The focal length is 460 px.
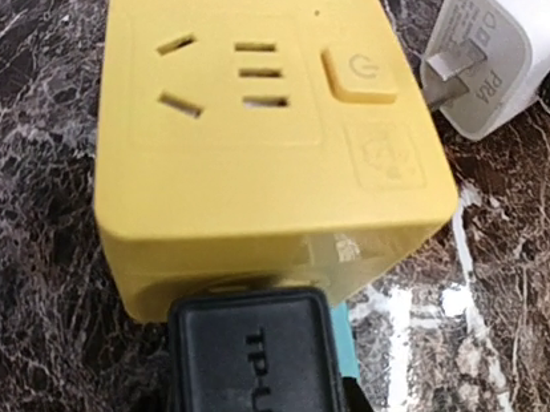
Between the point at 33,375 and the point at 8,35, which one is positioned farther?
the point at 8,35

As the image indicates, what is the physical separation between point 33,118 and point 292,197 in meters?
0.149

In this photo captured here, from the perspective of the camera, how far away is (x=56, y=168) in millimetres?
162

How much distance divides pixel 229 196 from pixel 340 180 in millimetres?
18

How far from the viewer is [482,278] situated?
0.166 m

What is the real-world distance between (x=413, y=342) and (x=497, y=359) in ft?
0.120

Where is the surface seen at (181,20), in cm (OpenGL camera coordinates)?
(-1.7, 3.4, -7.8)

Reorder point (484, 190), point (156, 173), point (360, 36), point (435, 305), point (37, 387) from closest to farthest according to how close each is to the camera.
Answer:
point (156, 173) < point (360, 36) < point (37, 387) < point (435, 305) < point (484, 190)

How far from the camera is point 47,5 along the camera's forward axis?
0.652 ft

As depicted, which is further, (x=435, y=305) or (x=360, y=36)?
(x=435, y=305)

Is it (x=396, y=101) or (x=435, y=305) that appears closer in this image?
(x=396, y=101)

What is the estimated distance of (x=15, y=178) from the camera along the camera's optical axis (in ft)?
0.515

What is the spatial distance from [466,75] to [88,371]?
0.458 feet

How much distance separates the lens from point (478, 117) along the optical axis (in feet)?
0.346

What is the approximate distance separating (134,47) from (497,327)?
0.518 ft

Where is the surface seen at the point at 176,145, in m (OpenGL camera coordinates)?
(-0.015, 0.009, -0.067)

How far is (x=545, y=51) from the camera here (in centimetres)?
8.4

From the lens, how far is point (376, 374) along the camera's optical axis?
146 millimetres

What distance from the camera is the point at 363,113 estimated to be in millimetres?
77

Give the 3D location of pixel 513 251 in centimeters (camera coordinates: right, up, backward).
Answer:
(10.0, -2.0, -17.3)

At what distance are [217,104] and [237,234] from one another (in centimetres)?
2.2

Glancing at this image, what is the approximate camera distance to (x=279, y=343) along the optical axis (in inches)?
2.91

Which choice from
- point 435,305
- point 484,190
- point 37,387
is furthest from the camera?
point 484,190
